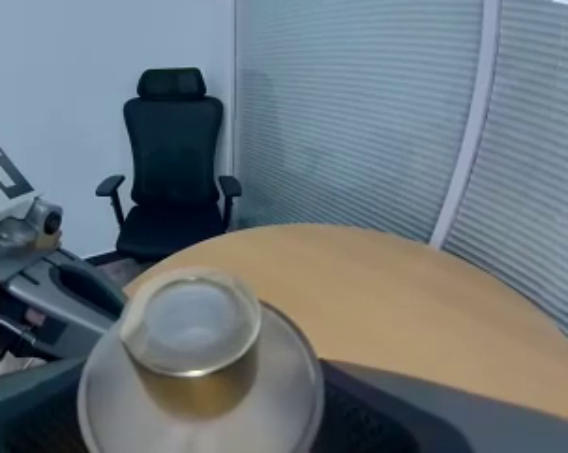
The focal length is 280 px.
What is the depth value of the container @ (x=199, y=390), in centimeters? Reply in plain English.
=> The estimated depth of the container @ (x=199, y=390) from the camera is 5 cm.
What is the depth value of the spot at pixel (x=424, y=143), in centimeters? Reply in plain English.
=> The estimated depth of the spot at pixel (x=424, y=143) from the camera is 78 cm.
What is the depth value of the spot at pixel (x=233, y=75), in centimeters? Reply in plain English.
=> The estimated depth of the spot at pixel (x=233, y=75) from the camera is 130 cm.
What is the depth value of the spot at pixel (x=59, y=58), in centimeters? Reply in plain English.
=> The estimated depth of the spot at pixel (x=59, y=58) from the camera is 93 cm.
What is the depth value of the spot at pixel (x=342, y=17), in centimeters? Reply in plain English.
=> The estimated depth of the spot at pixel (x=342, y=17) from the camera is 82 cm.
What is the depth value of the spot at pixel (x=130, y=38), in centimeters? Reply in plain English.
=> The estimated depth of the spot at pixel (x=130, y=38) from the camera is 110 cm.
